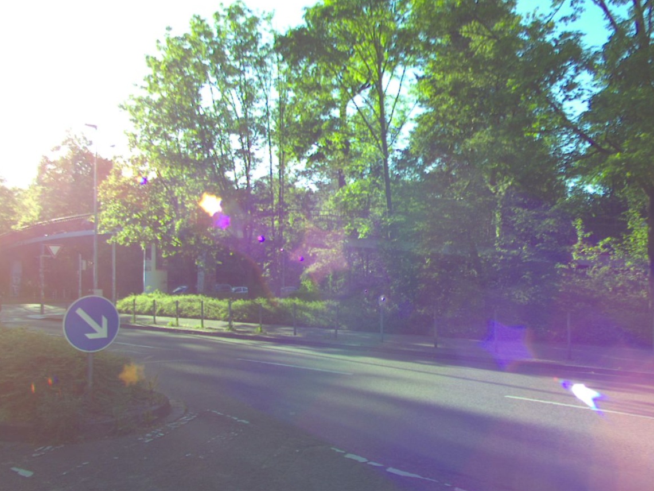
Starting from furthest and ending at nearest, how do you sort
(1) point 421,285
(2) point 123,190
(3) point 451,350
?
(2) point 123,190, (1) point 421,285, (3) point 451,350

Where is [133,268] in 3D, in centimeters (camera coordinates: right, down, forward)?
(-1978, 236, 5904)

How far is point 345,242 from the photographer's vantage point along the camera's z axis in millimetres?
27642

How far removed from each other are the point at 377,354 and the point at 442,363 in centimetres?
205

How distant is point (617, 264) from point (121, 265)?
5079cm

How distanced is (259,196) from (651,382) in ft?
58.2

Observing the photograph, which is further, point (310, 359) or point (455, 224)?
point (455, 224)

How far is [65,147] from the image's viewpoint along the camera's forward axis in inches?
3060

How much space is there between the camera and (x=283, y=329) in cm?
1907

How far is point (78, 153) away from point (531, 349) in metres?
74.1

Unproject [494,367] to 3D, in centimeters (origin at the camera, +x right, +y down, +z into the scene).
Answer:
(319, 225, 1071)

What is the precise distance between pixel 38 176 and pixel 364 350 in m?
72.3

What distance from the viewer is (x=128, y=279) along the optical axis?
194 feet

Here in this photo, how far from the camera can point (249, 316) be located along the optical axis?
2205cm

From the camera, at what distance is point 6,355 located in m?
6.73

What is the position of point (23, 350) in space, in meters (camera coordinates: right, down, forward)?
(-3.46, 1.16, 6.56)

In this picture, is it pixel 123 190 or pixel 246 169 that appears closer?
pixel 246 169

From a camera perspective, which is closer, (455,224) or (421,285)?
(421,285)

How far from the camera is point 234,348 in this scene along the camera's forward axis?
14201mm

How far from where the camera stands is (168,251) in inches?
1154

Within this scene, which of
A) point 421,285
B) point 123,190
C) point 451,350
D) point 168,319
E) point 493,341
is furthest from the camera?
point 123,190

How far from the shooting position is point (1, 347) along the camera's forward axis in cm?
738

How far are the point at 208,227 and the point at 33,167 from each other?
6061cm
